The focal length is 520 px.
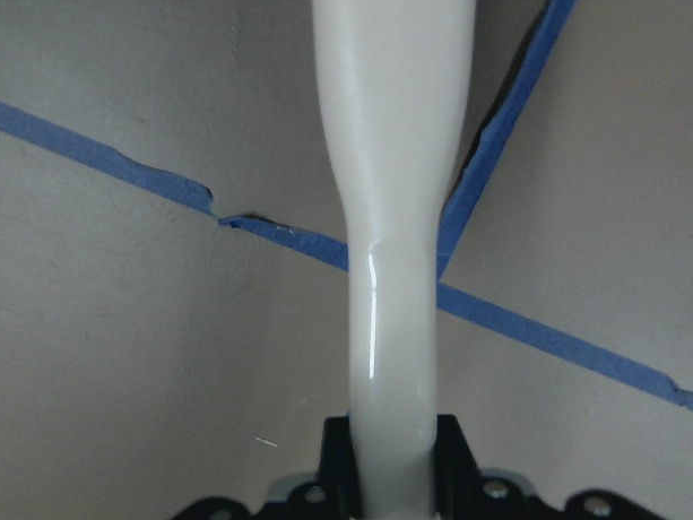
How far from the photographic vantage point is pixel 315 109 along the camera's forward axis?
17.9cm

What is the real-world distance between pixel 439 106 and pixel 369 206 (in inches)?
1.16

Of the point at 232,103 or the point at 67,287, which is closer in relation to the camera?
the point at 232,103

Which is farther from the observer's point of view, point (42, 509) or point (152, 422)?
point (42, 509)

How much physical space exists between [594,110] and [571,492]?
0.515 ft

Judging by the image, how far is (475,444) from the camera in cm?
21.6

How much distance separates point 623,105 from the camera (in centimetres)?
17.0

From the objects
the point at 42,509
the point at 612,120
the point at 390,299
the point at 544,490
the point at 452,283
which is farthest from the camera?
the point at 42,509

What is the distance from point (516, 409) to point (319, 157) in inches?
4.98

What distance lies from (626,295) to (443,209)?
0.248ft

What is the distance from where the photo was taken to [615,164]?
0.579 feet

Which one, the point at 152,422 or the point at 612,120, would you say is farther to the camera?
the point at 152,422

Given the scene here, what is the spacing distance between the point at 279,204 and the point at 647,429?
0.561 ft

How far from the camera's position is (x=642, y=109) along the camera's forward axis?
17.0cm

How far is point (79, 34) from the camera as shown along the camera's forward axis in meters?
0.18

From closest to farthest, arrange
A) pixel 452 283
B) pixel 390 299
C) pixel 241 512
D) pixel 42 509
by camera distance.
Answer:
pixel 241 512 → pixel 390 299 → pixel 452 283 → pixel 42 509

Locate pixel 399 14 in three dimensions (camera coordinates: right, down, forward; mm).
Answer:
(12, -57, 121)

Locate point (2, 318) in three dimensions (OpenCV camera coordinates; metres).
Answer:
(-0.140, 0.024, 0.215)

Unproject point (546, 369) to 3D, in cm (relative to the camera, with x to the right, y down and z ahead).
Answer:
(7.8, 4.3, 20.3)

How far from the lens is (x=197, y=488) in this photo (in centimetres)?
23.5

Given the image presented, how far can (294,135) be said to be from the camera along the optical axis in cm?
18.2

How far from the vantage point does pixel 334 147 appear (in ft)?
0.45

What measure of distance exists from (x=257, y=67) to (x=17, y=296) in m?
0.13
